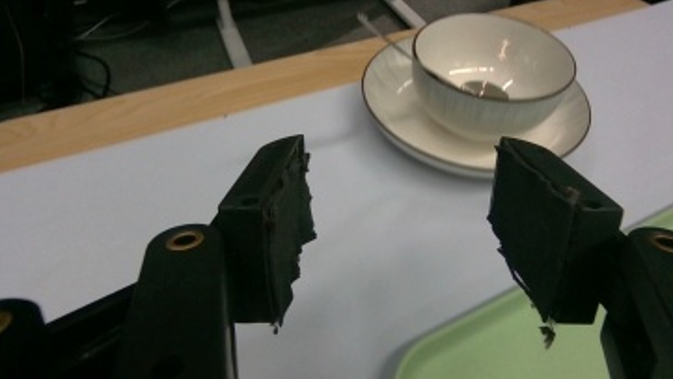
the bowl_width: 110 mm
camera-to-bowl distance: 337 mm
